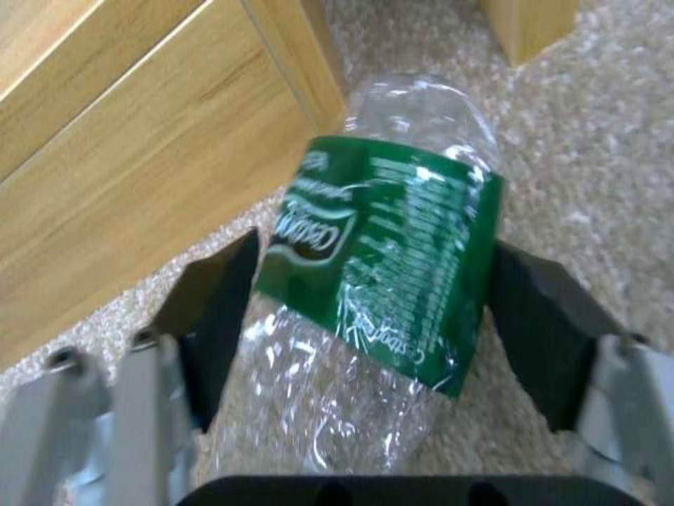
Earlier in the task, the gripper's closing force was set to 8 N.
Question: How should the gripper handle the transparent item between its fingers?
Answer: It should grip the item gently, as its thin plastic walls may crumple under excessive force.

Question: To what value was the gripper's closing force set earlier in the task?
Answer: The gripper's closing force was set to 8 N.

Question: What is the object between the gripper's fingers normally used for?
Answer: It is normally used for holding a drink.

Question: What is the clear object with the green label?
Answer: A plastic bottle

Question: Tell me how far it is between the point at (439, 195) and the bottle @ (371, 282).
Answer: Roughly 28mm.

